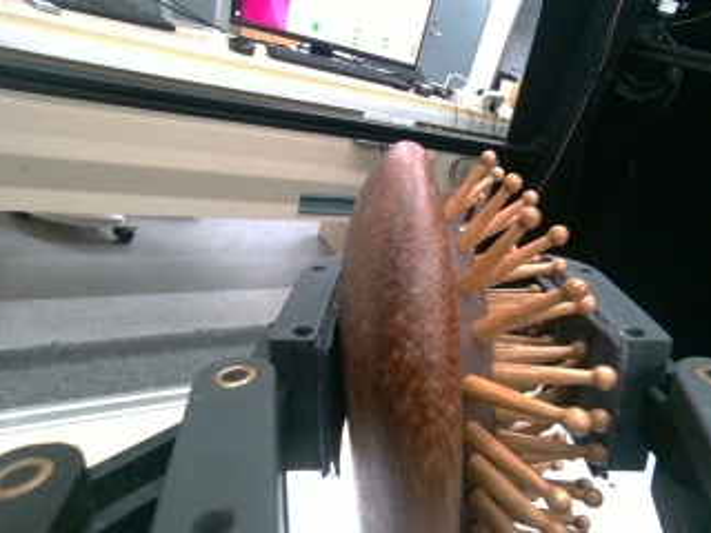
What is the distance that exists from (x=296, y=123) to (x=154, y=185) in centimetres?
48.3

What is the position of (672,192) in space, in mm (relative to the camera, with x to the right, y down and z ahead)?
(822, -193, 1176)

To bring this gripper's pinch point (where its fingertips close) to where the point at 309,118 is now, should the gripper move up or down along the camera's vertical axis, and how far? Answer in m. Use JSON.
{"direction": "up", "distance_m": 0.297}

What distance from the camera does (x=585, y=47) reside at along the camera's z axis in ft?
3.78

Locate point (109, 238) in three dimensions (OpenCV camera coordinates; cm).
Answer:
(-83.1, -9.4, 171.0)

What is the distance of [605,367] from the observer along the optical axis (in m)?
0.08

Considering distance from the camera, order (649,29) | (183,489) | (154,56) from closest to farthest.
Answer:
(183,489)
(154,56)
(649,29)

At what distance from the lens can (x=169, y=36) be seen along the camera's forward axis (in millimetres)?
1190

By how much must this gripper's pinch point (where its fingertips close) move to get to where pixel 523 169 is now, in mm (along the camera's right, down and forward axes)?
(444, -273, 1180)

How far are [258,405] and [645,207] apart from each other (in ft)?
4.71

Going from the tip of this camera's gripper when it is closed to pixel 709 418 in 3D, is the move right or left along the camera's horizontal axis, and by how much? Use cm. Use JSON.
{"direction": "right", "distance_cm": 2.6}

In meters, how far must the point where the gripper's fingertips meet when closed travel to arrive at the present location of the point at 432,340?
0.04

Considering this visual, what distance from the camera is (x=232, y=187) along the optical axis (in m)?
1.31

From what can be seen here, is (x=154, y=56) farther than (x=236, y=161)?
No

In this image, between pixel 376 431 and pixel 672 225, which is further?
pixel 672 225

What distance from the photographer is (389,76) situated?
1.48 metres

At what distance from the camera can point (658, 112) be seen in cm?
119.5

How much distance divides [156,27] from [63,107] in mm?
327

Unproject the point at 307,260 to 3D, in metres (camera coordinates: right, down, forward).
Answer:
(-0.180, -0.021, 1.889)

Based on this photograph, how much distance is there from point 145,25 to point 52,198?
473 millimetres

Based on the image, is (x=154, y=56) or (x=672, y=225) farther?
(x=672, y=225)

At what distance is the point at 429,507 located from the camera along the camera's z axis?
6.6cm

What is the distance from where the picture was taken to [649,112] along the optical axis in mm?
1207

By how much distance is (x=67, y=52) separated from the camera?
96.3 centimetres

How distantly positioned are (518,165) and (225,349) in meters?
0.94

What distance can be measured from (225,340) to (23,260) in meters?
0.67

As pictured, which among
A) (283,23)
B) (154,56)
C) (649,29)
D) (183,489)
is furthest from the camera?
(283,23)
